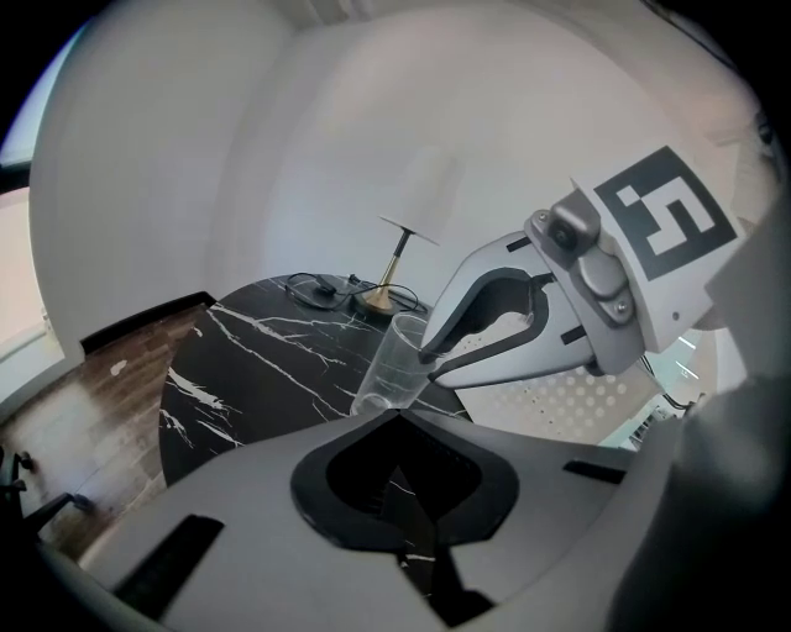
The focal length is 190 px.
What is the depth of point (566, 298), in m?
0.08
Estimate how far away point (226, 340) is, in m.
0.20
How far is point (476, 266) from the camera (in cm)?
12.0
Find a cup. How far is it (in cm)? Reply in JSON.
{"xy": [393, 380], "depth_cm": 14.9}
